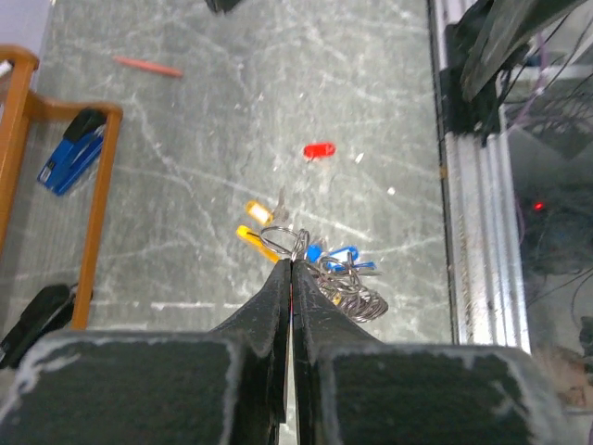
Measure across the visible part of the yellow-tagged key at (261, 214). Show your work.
Real span ≈ 4.5 cm
Edges: (247, 204), (270, 221)
Span in pixels = sqrt((270 - 247)^2 + (221 - 204)^2) = 29 px
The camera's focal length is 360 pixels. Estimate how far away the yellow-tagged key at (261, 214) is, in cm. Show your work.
Distance from the camera = focal length * real span / span in pixels = 360 * 4.5 / 29 = 55.9 cm
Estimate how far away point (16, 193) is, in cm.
61.0
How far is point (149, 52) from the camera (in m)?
0.652
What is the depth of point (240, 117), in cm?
60.0
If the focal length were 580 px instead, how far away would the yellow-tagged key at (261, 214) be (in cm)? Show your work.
Distance from the camera = focal length * real span / span in pixels = 580 * 4.5 / 29 = 90.0 cm
